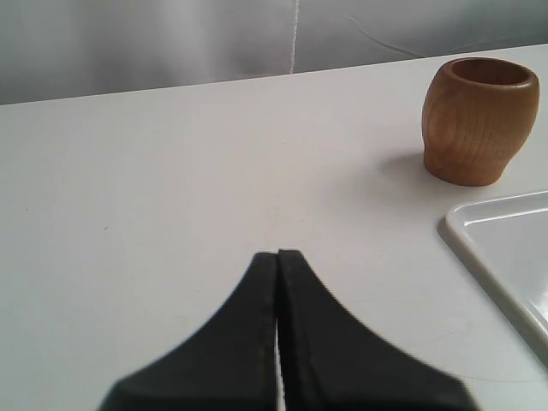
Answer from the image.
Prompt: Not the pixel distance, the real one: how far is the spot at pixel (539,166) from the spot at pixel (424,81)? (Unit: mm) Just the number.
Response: 229

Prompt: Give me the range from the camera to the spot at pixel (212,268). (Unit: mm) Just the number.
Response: 363

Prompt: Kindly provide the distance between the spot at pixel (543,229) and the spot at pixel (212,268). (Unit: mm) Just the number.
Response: 276

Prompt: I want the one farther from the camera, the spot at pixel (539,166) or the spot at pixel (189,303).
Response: spot at pixel (539,166)

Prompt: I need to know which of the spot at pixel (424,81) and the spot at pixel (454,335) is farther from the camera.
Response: spot at pixel (424,81)

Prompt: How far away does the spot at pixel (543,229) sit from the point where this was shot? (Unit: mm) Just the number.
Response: 349

